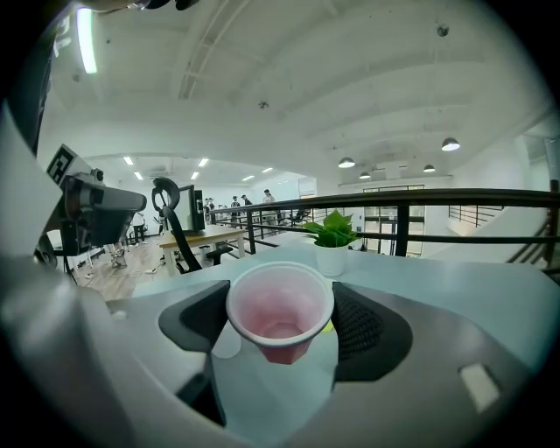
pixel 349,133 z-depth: 390.7 cm
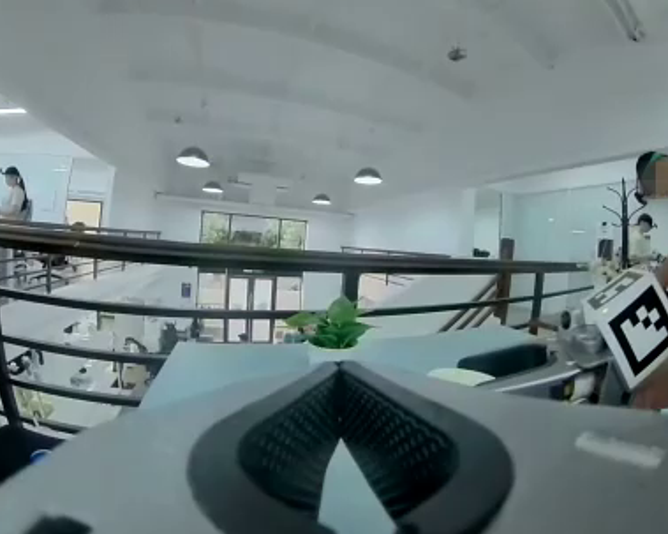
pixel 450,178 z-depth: 453.5 cm
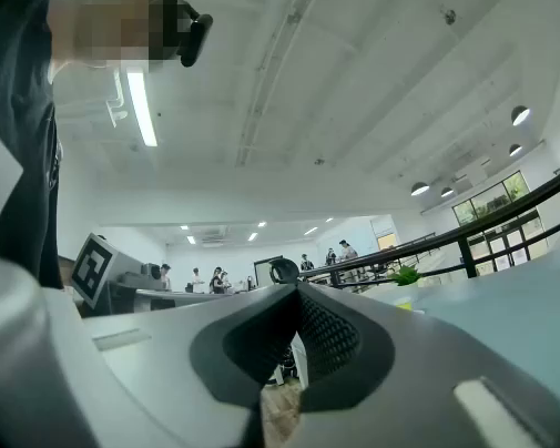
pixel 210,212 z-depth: 327.6 cm
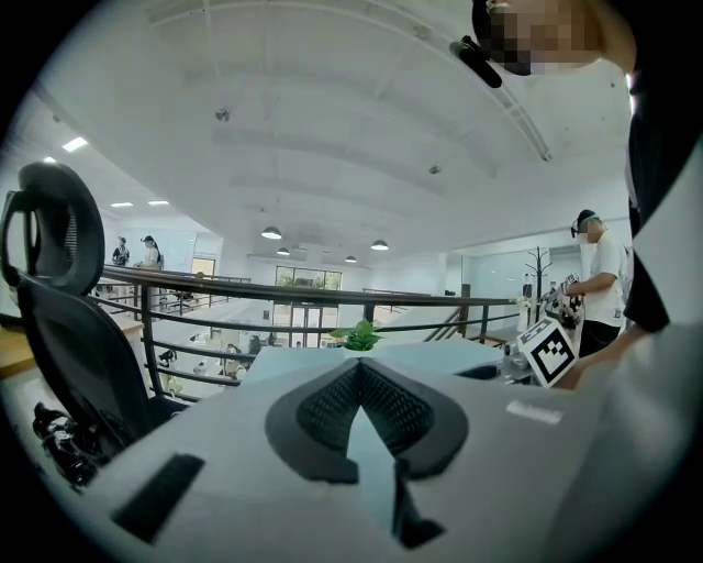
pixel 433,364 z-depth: 63.5 cm
